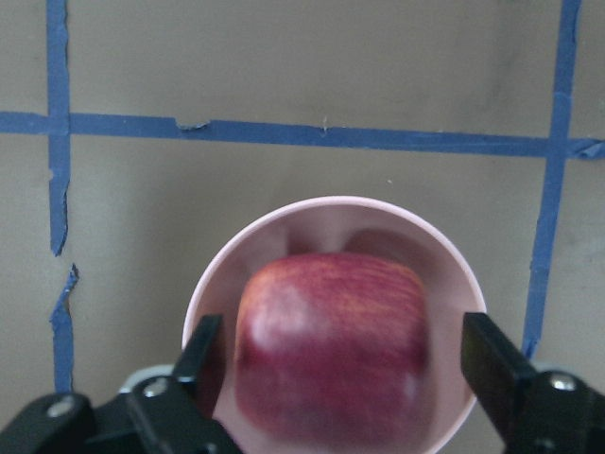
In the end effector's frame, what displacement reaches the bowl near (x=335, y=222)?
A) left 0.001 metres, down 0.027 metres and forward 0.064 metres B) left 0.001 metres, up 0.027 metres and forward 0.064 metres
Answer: B
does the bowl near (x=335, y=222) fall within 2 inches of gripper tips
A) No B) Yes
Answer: A
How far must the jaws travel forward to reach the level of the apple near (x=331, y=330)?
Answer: 0.011 metres.
